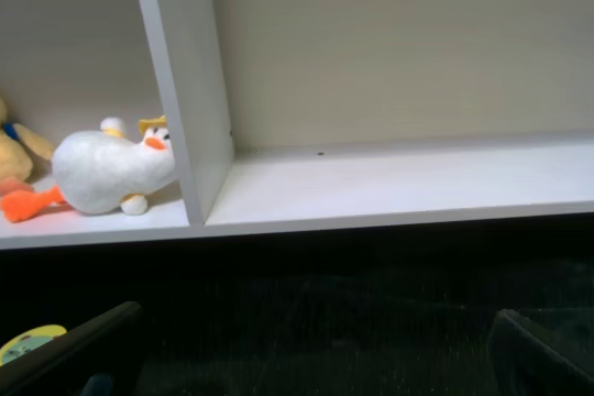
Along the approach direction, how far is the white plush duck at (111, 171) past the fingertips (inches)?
The along-axis distance from the fingertips to the white plush duck at (111, 171) works out to 8.4 in.
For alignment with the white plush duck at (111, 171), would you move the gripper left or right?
From the hand's current position, the white plush duck at (111, 171) is to the left.
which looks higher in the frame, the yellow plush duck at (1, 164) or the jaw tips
The yellow plush duck at (1, 164) is higher in the frame.
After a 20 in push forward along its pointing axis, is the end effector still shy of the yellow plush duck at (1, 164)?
No
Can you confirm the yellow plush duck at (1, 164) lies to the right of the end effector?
No
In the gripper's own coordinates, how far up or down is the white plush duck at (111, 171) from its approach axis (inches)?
The up/down move of the end effector in its own frame that lines it up with the white plush duck at (111, 171) is 2.1 in down.
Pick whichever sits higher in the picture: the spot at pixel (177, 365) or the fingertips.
The fingertips are higher in the picture.
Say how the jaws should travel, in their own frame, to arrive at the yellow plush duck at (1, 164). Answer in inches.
Using the gripper's own axes, the move from the fingertips to the yellow plush duck at (1, 164) is 13.5 in left, 2.8 in down and 10.8 in forward.
